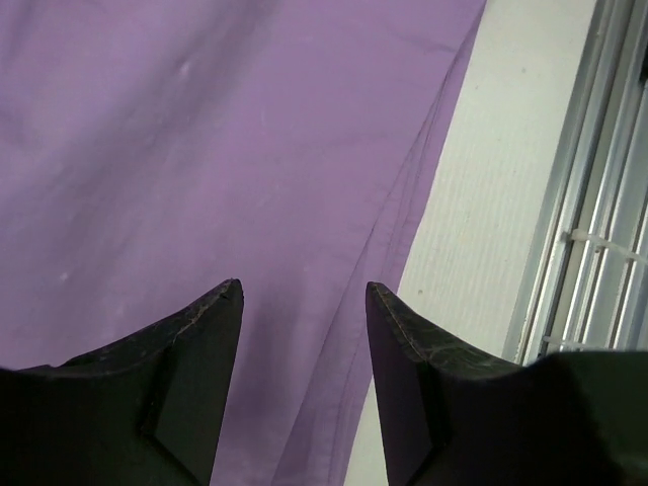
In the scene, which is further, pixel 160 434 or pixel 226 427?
pixel 226 427

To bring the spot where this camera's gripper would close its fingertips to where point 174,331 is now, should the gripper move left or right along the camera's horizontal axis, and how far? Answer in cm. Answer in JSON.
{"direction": "left", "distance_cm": 2.8}

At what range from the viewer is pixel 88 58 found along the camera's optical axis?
17.6cm

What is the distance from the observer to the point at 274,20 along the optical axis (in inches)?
7.92

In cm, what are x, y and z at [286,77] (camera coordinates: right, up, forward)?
(-1.6, 8.7, 20.3)

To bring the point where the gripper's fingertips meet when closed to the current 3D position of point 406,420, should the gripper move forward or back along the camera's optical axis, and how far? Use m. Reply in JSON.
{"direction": "back", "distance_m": 0.069}

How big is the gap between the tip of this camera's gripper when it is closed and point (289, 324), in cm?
6.1

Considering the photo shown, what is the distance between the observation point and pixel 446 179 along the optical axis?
0.233 metres

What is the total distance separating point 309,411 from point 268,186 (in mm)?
117

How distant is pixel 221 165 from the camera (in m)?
0.194

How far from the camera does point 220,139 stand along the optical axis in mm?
194

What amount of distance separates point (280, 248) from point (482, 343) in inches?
5.48

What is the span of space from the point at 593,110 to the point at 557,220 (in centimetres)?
8.1

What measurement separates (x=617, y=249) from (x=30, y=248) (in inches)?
13.87

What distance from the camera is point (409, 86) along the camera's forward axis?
225mm

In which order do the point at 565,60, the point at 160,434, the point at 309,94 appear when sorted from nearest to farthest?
the point at 160,434 < the point at 309,94 < the point at 565,60

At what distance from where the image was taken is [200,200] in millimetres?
191

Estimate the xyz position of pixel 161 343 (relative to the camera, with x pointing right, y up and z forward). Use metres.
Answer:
(-0.034, -0.021, 0.086)

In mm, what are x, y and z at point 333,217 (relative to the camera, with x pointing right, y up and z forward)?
(9, 16, 212)

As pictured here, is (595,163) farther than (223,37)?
Yes

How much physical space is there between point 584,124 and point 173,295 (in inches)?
11.12

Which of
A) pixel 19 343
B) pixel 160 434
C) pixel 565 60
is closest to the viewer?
pixel 160 434

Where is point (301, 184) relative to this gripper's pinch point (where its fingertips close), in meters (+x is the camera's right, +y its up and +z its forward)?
(-0.003, 0.049, 0.057)

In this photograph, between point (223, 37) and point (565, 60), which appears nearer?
point (223, 37)

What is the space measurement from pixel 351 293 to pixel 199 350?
12.6 centimetres

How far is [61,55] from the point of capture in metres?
0.172

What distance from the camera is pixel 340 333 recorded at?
0.214 metres
